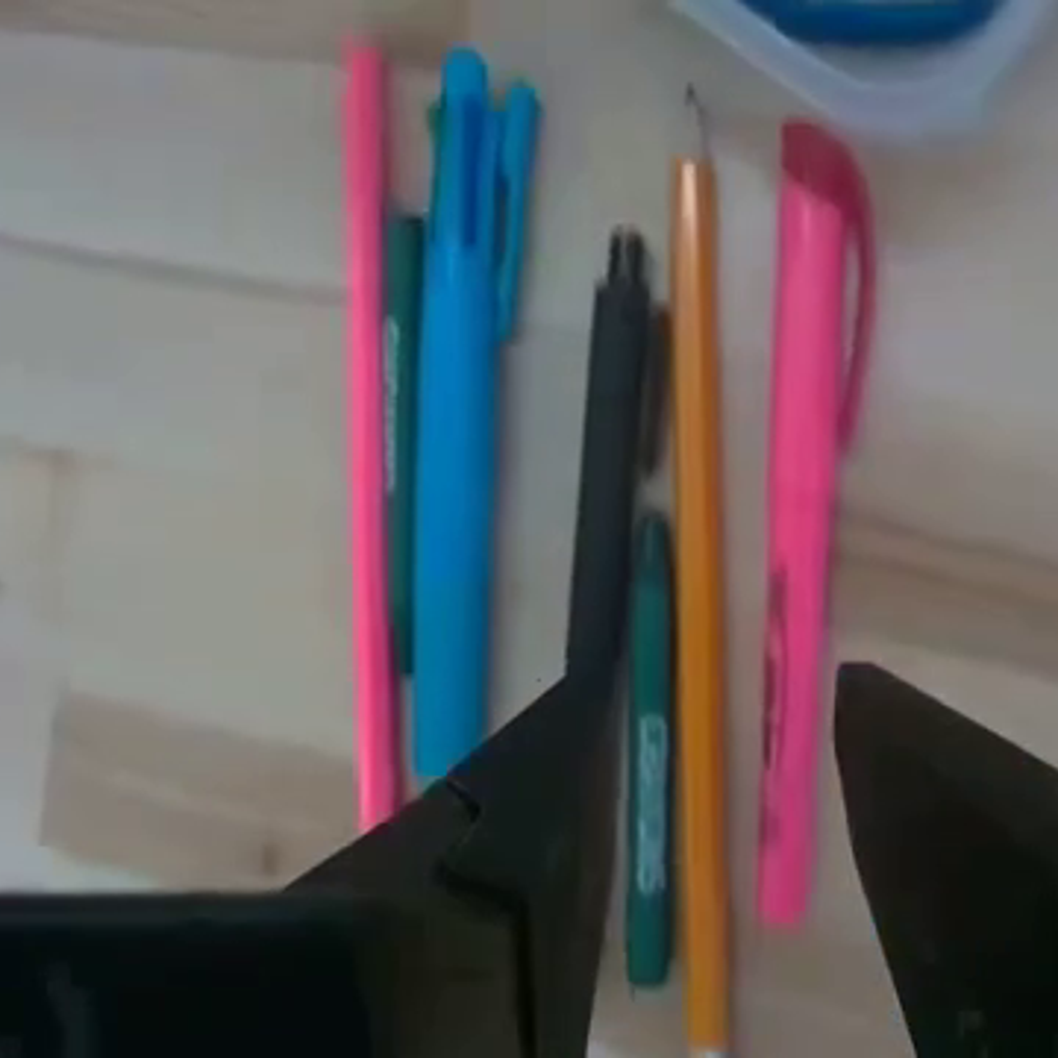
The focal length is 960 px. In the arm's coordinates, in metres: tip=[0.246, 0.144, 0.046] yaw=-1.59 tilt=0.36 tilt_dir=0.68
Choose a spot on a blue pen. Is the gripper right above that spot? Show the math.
Blue pen: at (489, 136)
Where the gripper would land: (777, 616)
Gap right in the image ≈ -0.053 m
Gap up in the image ≈ 0.084 m
Image right, in the arm's axes = (cos(yaw), sin(yaw)) = (cos(-1.59), sin(-1.59)) = (-0.019, -1.000)
Image up, in the arm's axes = (-sin(yaw), cos(yaw)) = (1.000, -0.019)
Move = gap right × image right + gap up × image up = -0.053 × (-0.019, -1.000) + 0.084 × (1.000, -0.019) = (0.085, 0.051) m
Target = tip + move = (0.246, 0.144) + (0.085, 0.051) = (0.331, 0.195) m
Length of the move = √(0.085² + 0.051²) = 0.099 m
Lined up (within 0.02 m)? 0.099 ≥ 0.02, so no
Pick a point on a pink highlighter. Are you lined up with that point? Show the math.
Pink highlighter: at (821, 180)
Where the gripper would land: (777, 616)
Gap right in the image ≈ 0.006 m
Gap up in the image ≈ 0.073 m
Image right, in the arm's axes = (cos(yaw), sin(yaw)) = (cos(-1.59), sin(-1.59)) = (-0.019, -1.000)
Image up, in the arm's axes = (-sin(yaw), cos(yaw)) = (1.000, -0.019)
Move = gap right × image right + gap up × image up = 0.006 × (-0.019, -1.000) + 0.073 × (1.000, -0.019) = (0.073, -0.007) m
Target = tip + move = (0.246, 0.144) + (0.073, -0.007) = (0.319, 0.137) m
Length of the move = √(0.073² + (-0.007)²) = 0.073 m
Lined up (within 0.02 m)? 0.073 ≥ 0.02, so no
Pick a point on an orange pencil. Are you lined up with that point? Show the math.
Orange pencil: at (697, 218)
Where the gripper would land: (777, 616)
Gap right in the image ≈ -0.015 m
Gap up in the image ≈ 0.069 m
Image right, in the arm's axes = (cos(yaw), sin(yaw)) = (cos(-1.59), sin(-1.59)) = (-0.019, -1.000)
Image up, in the arm's axes = (-sin(yaw), cos(yaw)) = (1.000, -0.019)
Move = gap right × image right + gap up × image up = -0.015 × (-0.019, -1.000) + 0.069 × (1.000, -0.019) = (0.069, 0.014) m
Target = tip + move = (0.246, 0.144) + (0.069, 0.014) = (0.315, 0.158) m
Length of the move = √(0.069² + 0.014²) = 0.070 m
Lined up (within 0.02 m)? 0.070 ≥ 0.02, so no
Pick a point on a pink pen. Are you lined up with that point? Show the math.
Pink pen: at (362, 104)
Where the gripper would land: (777, 616)
Gap right in the image ≈ -0.081 m
Gap up in the image ≈ 0.093 m
Image right, in the arm's axes = (cos(yaw), sin(yaw)) = (cos(-1.59), sin(-1.59)) = (-0.019, -1.000)
Image up, in the arm's axes = (-sin(yaw), cos(yaw)) = (1.000, -0.019)
Move = gap right × image right + gap up × image up = -0.081 × (-0.019, -1.000) + 0.093 × (1.000, -0.019) = (0.095, 0.079) m
Target = tip + move = (0.246, 0.144) + (0.095, 0.079) = (0.341, 0.223) m
Length of the move = √(0.095² + 0.079²) = 0.124 m
Lined up (within 0.02 m)? 0.124 ≥ 0.02, so no
